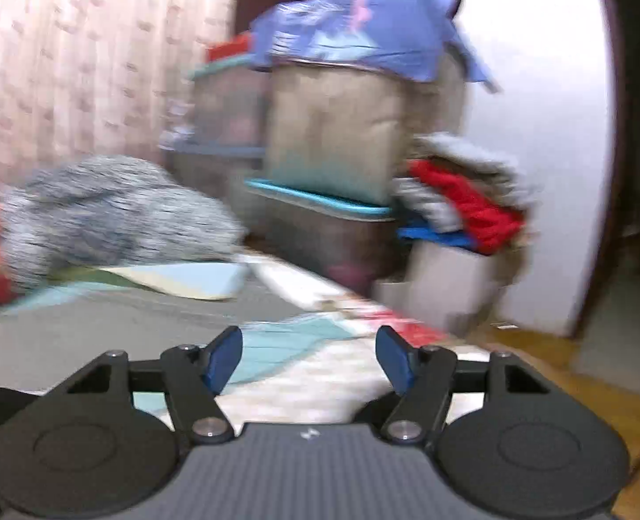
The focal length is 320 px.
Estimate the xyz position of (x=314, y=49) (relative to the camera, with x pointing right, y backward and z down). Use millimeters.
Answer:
(-7, -564, -422)

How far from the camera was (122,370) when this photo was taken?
0.074m

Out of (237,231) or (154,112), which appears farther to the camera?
(154,112)

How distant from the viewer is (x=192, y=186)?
0.960m

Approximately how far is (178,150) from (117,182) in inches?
16.63

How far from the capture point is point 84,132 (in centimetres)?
90.8

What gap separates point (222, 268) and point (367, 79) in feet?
1.456

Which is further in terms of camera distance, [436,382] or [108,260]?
[108,260]

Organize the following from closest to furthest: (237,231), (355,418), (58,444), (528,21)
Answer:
1. (58,444)
2. (355,418)
3. (237,231)
4. (528,21)

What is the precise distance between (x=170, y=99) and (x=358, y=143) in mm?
951

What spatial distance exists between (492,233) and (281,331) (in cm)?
38.8

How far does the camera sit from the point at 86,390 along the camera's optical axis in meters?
0.067

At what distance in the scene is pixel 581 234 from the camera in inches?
42.05

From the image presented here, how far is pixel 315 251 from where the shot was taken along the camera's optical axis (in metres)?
0.664

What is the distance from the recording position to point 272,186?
70.8cm

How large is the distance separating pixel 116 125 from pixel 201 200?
2.112 ft

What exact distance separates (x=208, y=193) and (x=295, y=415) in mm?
761

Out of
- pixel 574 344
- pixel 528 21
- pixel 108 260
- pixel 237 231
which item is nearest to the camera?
pixel 108 260

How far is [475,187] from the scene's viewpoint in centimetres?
52.2

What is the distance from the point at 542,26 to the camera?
0.879 m

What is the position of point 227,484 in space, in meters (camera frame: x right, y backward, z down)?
(-0.014, -0.042, 0.036)

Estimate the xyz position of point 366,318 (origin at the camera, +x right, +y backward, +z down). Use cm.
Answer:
(6.8, -48.1, 8.7)

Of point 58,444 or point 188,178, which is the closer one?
point 58,444
